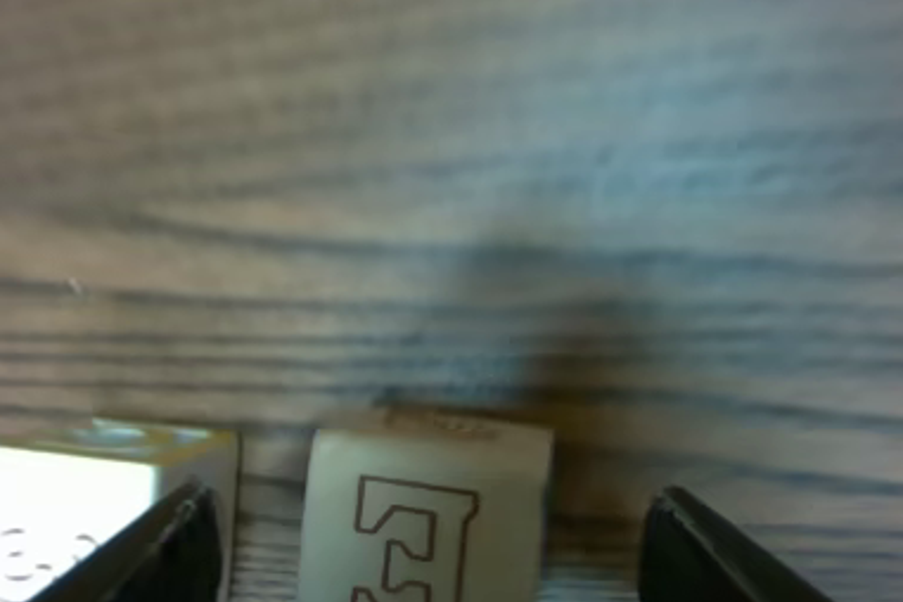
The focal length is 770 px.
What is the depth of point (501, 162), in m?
0.128
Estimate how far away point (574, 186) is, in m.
0.126
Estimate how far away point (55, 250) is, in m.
0.141
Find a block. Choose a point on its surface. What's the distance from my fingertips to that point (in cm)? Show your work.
Where the fingertips would meet: at (425, 528), depth ≈ 9.5 cm
Block: at (425, 477), depth ≈ 9.5 cm
Forward = object depth - fingertip depth = 9.5 - 9.5 = 0.0 cm
Right of the fingertips ≈ 0.0 cm
Down from the fingertips ≈ -0.6 cm
Total distance = √(forward² + right² + down²) = √(0.0² + 0.0² + (-0.6)²) = 0.6 cm
